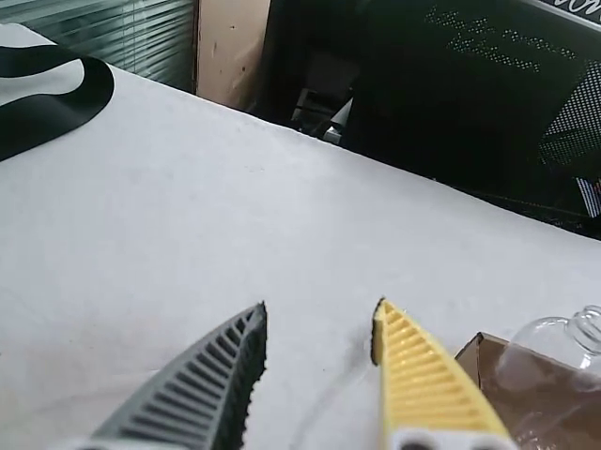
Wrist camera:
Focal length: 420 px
What's the camera depth reading for the cardboard box at (x=512, y=401)?
A) 0.262 meters
B) 0.566 meters
=> A)
By what amount is the spot at (x=566, y=212) deeper than the spot at (x=206, y=433)?
A) 0.527 meters
B) 0.261 meters
C) 0.130 meters
D) 0.064 meters
=> A)
Farther one, the spot at (x=385, y=229) or the spot at (x=93, y=412)?
A) the spot at (x=385, y=229)
B) the spot at (x=93, y=412)
=> A)
i need the depth for the spot at (x=284, y=313)
A) 0.616 meters
B) 1.325 meters
C) 0.287 meters
=> C)
